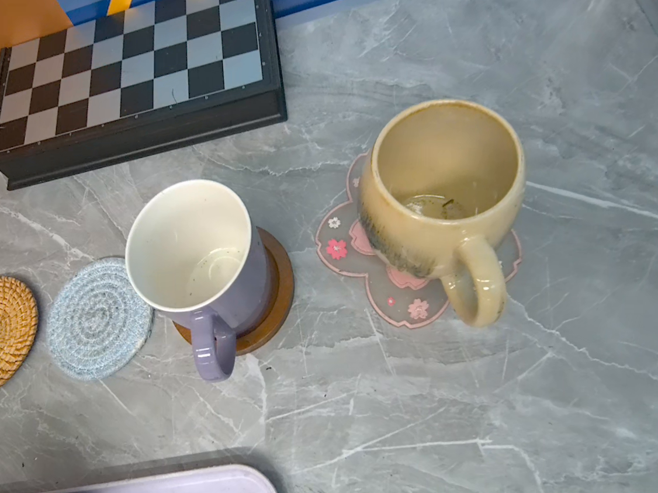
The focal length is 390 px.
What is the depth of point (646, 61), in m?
0.324
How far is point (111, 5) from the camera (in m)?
0.429
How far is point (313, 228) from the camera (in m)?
0.343
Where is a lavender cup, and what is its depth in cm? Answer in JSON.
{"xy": [196, 262], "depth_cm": 33.0}
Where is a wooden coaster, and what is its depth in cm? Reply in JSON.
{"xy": [259, 335], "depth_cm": 31.2}
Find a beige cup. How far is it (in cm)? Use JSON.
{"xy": [442, 187], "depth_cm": 30.9}
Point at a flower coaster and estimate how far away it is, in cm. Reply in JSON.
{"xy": [407, 299], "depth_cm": 30.4}
